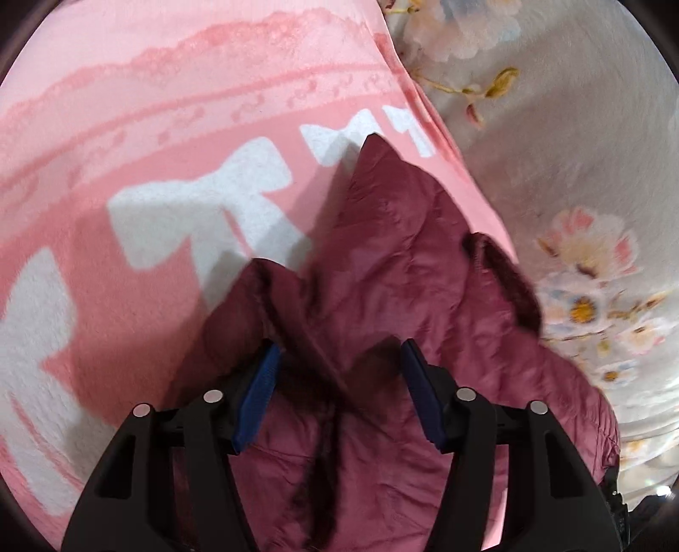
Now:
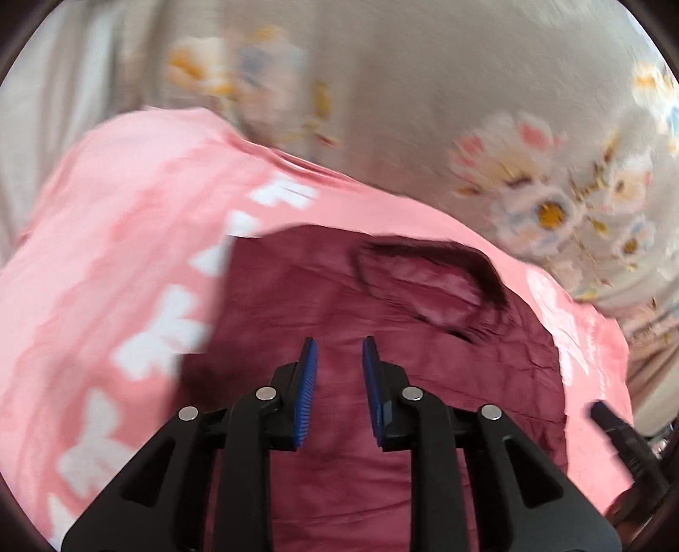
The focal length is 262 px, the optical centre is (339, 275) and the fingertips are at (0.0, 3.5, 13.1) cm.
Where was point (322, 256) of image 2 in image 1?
[442, 222]
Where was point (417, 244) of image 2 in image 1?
[511, 268]
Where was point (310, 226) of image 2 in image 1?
[436, 182]
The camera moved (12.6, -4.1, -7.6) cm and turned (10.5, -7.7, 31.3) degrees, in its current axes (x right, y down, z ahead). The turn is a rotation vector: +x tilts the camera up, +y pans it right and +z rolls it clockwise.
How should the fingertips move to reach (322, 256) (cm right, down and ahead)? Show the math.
In image 1: (442, 222)
Lens distortion: small
Without the rotation = (442, 222) rotated by (-10.5, 7.7, -31.3) degrees = (447, 211)
Shift in x = 447 - 322 = 125 px
Pixels from centre = 447 - 339 = 108 px
Depth = (focal length * move right - pixels from centre * move ahead) / shift = (262 * 12.6 - 108 * (-7.6)) / 125 = (3301.2 - (-820.8)) / 125 = 4122 / 125 = 33.0 cm
Right of the camera = (x - centre x) * depth / focal length = (322 - 339) * 33.0 / 262 = -2.1 cm
Down from the camera = (y - centre y) * depth / focal length = (256 - 275) * 33.0 / 262 = -2.4 cm
From the fingertips = (right, down, depth) - fingertips = (-2.1, -2.4, 33.0) - (0.0, 3.5, 13.1) = (-2.1, -5.9, 19.9) cm
Would closing now pinch that exact spot? no
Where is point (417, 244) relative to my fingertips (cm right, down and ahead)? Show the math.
In image 1: (511, 268)
Lens distortion: too large to triangulate
Depth by eye: about 33.4 cm
Right of the camera: about 10.3 cm
Down from the camera: about -4.1 cm
From the fingertips = (right, down, depth) - fingertips = (10.3, -4.1, 33.4) - (0.0, 3.5, 13.1) = (10.3, -7.6, 20.3) cm
Would closing now pinch that exact spot? no
